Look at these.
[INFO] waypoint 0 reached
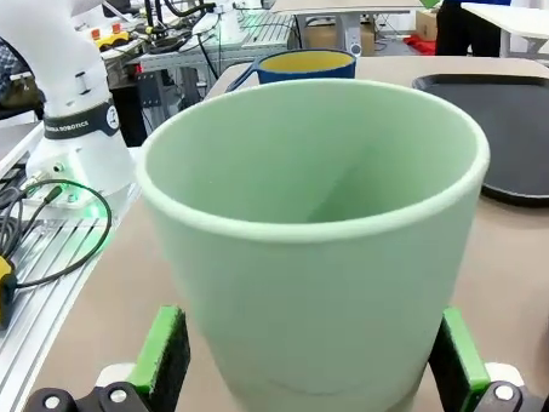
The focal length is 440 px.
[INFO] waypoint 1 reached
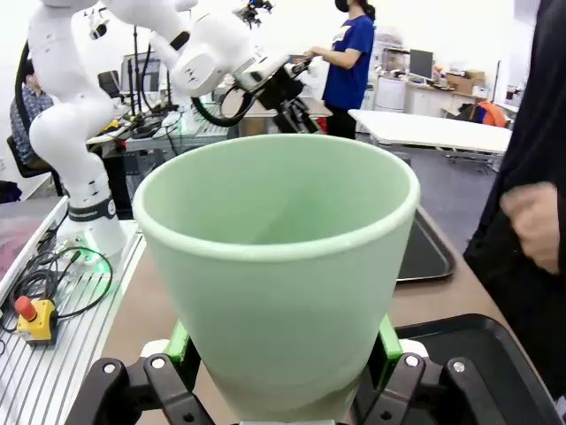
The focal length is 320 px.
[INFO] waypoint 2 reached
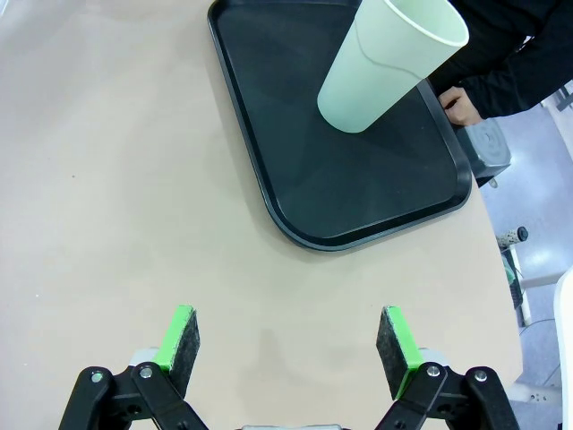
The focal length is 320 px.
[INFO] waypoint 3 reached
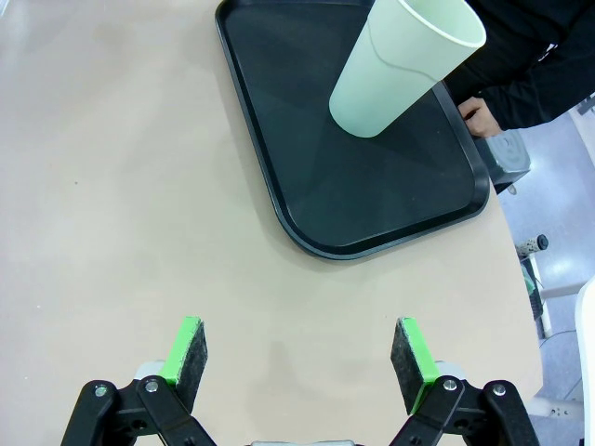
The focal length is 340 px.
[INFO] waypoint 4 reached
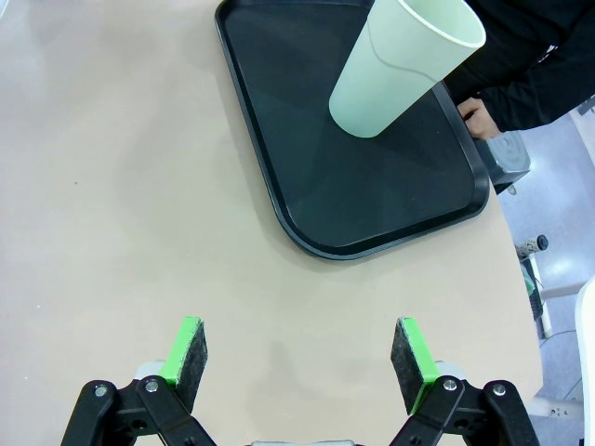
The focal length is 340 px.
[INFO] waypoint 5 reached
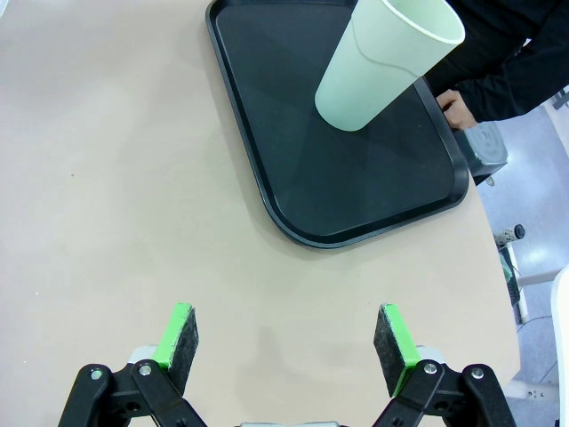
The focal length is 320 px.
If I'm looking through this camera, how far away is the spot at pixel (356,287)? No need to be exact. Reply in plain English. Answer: The depth is 295 mm.
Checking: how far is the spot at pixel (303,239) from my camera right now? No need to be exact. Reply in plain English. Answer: It's 281 mm away.
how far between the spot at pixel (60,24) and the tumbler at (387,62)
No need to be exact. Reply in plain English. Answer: That's roughly 403 mm.
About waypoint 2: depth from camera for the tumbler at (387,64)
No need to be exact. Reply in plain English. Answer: I'd say 226 mm.
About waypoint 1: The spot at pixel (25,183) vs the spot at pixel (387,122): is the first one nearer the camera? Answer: No.
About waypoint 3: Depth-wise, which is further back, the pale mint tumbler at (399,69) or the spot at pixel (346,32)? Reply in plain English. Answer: The spot at pixel (346,32), it's more distant.
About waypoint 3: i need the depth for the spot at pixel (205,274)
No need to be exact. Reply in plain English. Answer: Approximately 265 mm.
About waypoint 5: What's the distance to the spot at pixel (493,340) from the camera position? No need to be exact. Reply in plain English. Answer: The depth is 321 mm.
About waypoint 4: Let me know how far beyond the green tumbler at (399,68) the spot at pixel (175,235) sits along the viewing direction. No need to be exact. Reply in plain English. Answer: Around 39 mm deeper.
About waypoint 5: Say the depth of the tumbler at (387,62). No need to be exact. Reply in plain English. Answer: It's roughly 223 mm from the lens.
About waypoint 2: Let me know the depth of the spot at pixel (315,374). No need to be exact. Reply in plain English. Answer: Around 265 mm.
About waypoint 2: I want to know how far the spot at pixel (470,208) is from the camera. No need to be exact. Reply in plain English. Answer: Looks like 361 mm.
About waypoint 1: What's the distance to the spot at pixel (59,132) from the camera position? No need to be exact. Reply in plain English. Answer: Its depth is about 515 mm.
